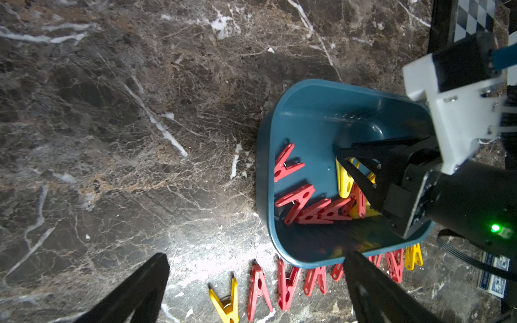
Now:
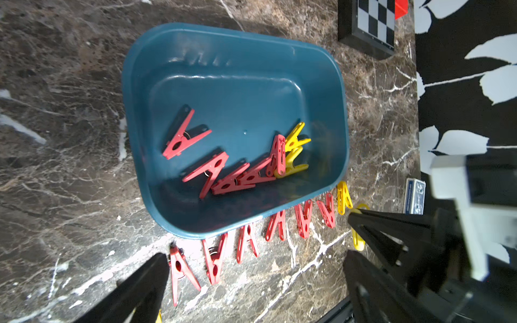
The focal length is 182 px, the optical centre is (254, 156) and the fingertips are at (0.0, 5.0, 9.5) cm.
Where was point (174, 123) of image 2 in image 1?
[278, 153]
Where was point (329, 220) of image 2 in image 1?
[396, 273]
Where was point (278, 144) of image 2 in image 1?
[359, 186]
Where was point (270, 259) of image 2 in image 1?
[333, 299]
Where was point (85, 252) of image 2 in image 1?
[193, 251]
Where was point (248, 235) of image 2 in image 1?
[320, 270]
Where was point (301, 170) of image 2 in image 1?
[374, 215]
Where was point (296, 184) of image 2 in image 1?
[371, 229]
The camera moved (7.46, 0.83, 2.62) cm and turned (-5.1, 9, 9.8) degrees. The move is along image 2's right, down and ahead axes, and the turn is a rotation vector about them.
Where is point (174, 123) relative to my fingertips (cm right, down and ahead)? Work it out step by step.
Match in image 1: (278, 153)
Lens distortion: small
Corrected for the turn = (278, 153) rotated by (5.1, -9, -9.8) degrees = (247, 135)
Parallax in x = 247 - 174 = 73 px
Pixels from centre = 247 - 254 = -7 px
Depth = (focal length * move right - pixels from centre * move ahead) / parallax = (182 * 7.46 - (-7) * 2.62) / 73 = (1357.72 - (-18.34)) / 73 = 1376.06 / 73 = 18.9 cm
Right of the camera ~ -8.2 cm
Down from the camera ~ -3.2 cm
From the fingertips = (right, down, depth) - fingertips = (-8.2, -3.2, 18.9) - (0.0, 5.0, 9.5) = (-8.2, -8.2, 9.4) cm
Between the fingers? no
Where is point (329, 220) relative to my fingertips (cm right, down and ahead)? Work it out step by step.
Match in image 1: (396, 273)
Lens distortion: small
Corrected for the turn = (396, 273) rotated by (5.1, -9, -9.8) degrees = (364, 221)
Parallax in x = 364 - 329 = 35 px
Pixels from centre = 364 - 254 = 110 px
Depth = (focal length * move right - pixels from centre * move ahead) / parallax = (182 * 7.46 - 110 * 2.62) / 35 = (1357.72 - 288.2) / 35 = 1069.52 / 35 = 30.6 cm
Right of the camera ~ 12.7 cm
Down from the camera ~ 10.1 cm
From the fingertips = (right, down, depth) - fingertips = (12.7, 10.1, 30.6) - (0.0, 5.0, 9.5) = (12.7, 5.1, 21.1) cm
Between the fingers? no
